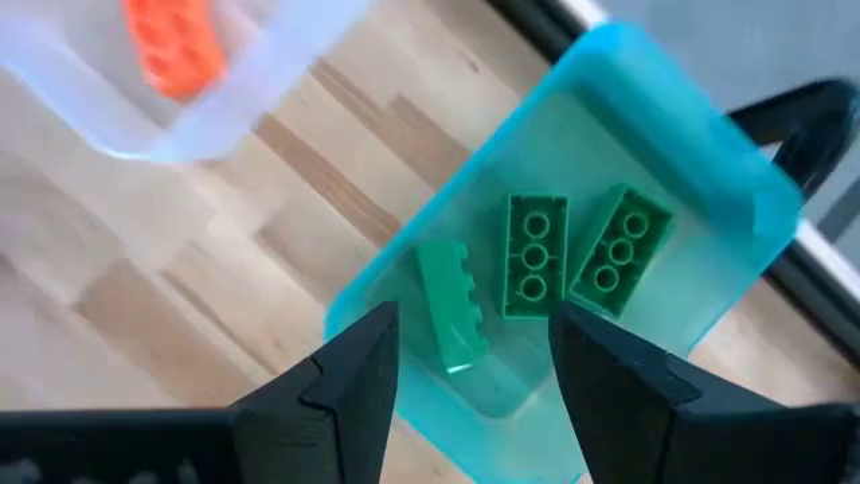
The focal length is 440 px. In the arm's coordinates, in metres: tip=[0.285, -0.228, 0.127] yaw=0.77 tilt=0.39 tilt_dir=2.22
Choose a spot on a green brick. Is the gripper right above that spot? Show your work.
Green brick: at (449, 283)
Where the gripper would land: (451, 287)
Offset right in the image ≈ -0.001 m
Offset up in the image ≈ 0.002 m
Image right, in the arm's axes = (cos(yaw), sin(yaw)) = (cos(0.77), sin(0.77)) = (0.718, 0.696)
Image up, in the arm's axes = (-sin(yaw), cos(yaw)) = (-0.696, 0.718)
Move = offset right * image right + offset up * image up = -0.001 * (0.718, 0.696) + 0.002 * (-0.696, 0.718) = (-0.002, 0.001) m
Target = tip + move = (0.285, -0.228) + (-0.002, 0.001) = (0.283, -0.227) m
Length of the move = sqrt((-0.002)^2 + 0.001^2) = 0.002 m
Lined up (within 0.02 m)? 0.002 < 0.02, so yes
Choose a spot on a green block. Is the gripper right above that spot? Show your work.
Green block: at (535, 241)
Where the gripper would land: (451, 287)
Offset right in the image ≈ 0.044 m
Offset up in the image ≈ 0.023 m
Image right, in the arm's axes = (cos(yaw), sin(yaw)) = (cos(0.77), sin(0.77)) = (0.718, 0.696)
Image up, in the arm's axes = (-sin(yaw), cos(yaw)) = (-0.696, 0.718)
Move = offset right * image right + offset up * image up = 0.044 * (0.718, 0.696) + 0.023 * (-0.696, 0.718) = (0.016, 0.047) m
Target = tip + move = (0.285, -0.228) + (0.016, 0.047) = (0.301, -0.181) m
Length of the move = sqrt(0.016^2 + 0.047^2) = 0.050 m
Lined up (within 0.02 m)? 0.050 >= 0.02, so no
